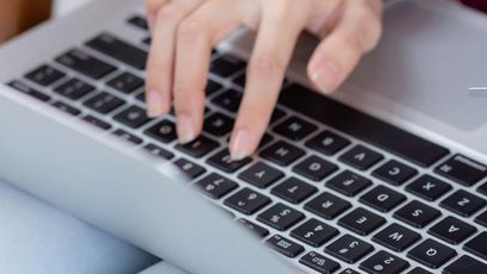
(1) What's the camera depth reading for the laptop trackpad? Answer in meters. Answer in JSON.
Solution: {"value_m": 1.058}
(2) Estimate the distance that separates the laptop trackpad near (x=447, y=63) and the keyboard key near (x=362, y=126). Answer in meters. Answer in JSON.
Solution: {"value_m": 0.072}
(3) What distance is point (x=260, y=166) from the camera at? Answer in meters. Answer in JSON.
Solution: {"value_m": 0.981}
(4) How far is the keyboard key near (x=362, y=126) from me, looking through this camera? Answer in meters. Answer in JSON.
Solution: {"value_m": 1.006}
